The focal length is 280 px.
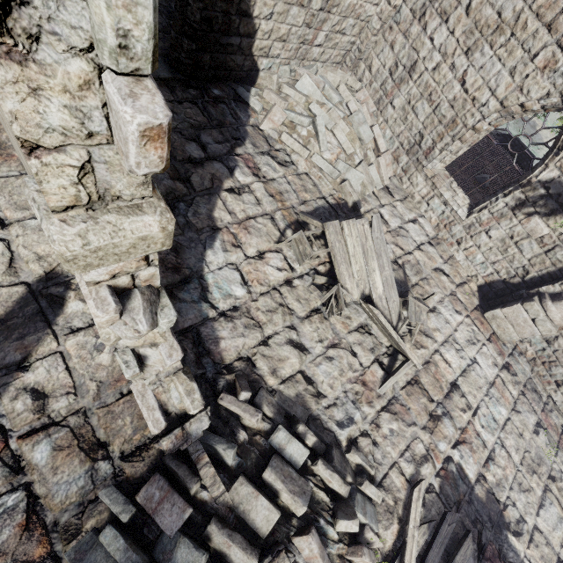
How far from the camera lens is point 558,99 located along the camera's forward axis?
20.7ft

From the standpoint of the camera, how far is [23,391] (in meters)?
3.71

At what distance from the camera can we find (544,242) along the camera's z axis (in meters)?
7.43

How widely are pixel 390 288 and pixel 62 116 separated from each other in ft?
21.7

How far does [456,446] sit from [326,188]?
7012mm

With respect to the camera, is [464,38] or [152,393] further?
[464,38]

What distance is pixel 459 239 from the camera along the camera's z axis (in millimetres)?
8992

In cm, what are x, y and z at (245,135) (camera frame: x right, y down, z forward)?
(-92, -380, 730)

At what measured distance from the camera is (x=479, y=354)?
25.6 ft

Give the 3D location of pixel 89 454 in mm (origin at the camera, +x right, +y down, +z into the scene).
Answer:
(-2557, 2299, 3744)

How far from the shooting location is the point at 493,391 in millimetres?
7496

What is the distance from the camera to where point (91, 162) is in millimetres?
1607

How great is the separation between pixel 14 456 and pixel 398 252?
8.72 m

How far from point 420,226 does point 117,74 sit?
9544 millimetres

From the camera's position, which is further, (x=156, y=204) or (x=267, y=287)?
(x=267, y=287)

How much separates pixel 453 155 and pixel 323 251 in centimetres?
572

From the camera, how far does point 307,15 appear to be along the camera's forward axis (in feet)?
23.6

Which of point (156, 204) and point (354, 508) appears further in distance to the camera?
point (354, 508)

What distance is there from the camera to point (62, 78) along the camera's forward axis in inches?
49.4

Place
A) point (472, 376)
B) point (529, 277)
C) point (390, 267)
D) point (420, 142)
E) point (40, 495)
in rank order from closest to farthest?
1. point (40, 495)
2. point (390, 267)
3. point (472, 376)
4. point (529, 277)
5. point (420, 142)

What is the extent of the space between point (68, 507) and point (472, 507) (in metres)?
7.30

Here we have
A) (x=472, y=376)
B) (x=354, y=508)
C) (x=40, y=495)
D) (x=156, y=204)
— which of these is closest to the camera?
(x=156, y=204)

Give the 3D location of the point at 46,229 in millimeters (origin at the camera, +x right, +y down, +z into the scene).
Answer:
(-1438, -320, 1721)
